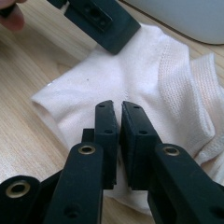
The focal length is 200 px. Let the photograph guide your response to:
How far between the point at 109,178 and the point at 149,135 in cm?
2.2

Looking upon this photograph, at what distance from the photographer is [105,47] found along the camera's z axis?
11.8 centimetres

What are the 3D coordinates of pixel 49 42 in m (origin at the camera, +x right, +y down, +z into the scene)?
(-0.048, -0.054, 0.155)

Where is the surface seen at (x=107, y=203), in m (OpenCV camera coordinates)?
(-0.002, 0.040, 0.088)

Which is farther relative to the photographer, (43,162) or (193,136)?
(43,162)

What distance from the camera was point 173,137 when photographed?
3.73 inches

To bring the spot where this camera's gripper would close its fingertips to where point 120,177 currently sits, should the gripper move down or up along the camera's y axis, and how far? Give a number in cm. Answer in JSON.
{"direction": "down", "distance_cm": 2.2}

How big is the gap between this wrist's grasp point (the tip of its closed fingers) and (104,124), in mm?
33

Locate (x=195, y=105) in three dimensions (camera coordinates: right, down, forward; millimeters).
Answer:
(35, -3, 88)

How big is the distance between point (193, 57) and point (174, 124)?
0.08m

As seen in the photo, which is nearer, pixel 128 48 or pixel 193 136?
pixel 193 136

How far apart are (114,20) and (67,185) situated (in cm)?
9.2

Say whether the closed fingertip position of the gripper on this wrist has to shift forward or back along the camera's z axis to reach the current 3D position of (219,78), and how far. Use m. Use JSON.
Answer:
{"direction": "forward", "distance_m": 0.028}

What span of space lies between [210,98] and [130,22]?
2.34 inches

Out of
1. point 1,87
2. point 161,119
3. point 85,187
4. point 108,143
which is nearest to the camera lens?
point 85,187

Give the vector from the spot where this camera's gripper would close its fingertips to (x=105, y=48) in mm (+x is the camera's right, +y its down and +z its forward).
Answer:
(-6, -43, 5)

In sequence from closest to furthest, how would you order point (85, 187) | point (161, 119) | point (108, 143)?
point (85, 187)
point (108, 143)
point (161, 119)

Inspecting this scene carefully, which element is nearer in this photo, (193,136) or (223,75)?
(193,136)

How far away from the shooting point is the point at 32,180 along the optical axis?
0.191ft

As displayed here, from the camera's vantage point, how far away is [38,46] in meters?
0.15

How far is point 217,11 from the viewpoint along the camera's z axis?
0.13m

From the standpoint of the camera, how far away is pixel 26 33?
0.16 meters

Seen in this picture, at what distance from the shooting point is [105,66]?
4.43 inches

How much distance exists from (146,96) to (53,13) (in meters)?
0.13

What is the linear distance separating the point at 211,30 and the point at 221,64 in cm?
2.5

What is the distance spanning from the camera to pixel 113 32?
0.376ft

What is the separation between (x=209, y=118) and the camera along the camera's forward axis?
85 millimetres
